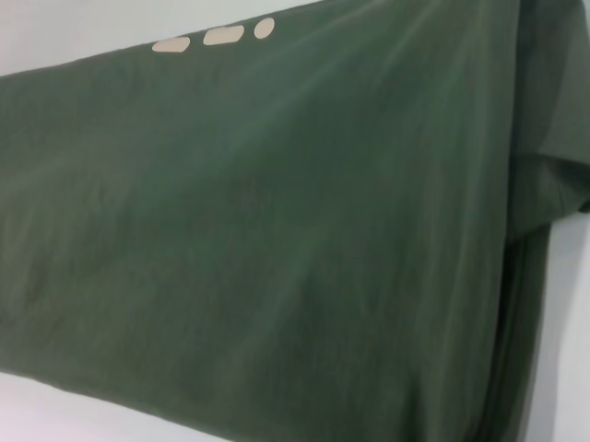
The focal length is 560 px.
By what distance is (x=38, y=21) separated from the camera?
0.53 metres

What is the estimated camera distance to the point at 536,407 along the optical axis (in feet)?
0.62

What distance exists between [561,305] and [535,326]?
12 millimetres

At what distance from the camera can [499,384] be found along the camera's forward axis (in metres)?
0.20

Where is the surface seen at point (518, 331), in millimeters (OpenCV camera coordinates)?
(78, 39, 202)

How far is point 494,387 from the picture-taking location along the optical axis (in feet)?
0.65

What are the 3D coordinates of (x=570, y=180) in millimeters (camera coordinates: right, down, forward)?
(103, -16, 214)

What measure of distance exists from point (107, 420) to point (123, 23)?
1.024ft

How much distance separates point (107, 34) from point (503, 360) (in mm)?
393

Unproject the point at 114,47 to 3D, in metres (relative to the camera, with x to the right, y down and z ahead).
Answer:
(-0.143, -0.136, 0.436)

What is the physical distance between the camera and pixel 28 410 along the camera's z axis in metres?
0.30

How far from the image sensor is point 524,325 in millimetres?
202

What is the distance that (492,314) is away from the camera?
8.00 inches

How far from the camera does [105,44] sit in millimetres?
446

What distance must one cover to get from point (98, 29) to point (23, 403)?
30.2 centimetres

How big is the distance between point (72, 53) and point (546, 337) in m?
0.42

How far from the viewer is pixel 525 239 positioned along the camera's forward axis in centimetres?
21.6
